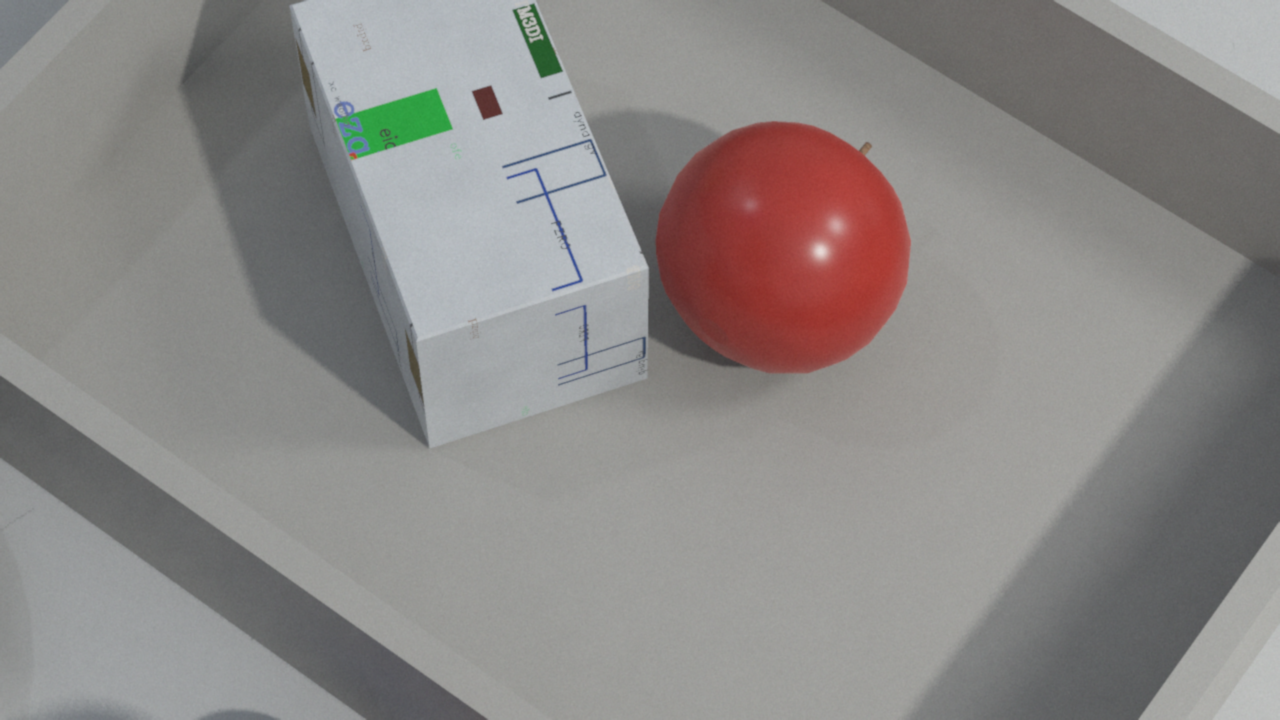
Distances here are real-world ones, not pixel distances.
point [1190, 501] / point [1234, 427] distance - 3 centimetres
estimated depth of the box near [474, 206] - 94 centimetres
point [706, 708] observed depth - 95 centimetres
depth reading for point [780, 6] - 106 centimetres
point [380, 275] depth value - 97 centimetres
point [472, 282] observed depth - 93 centimetres
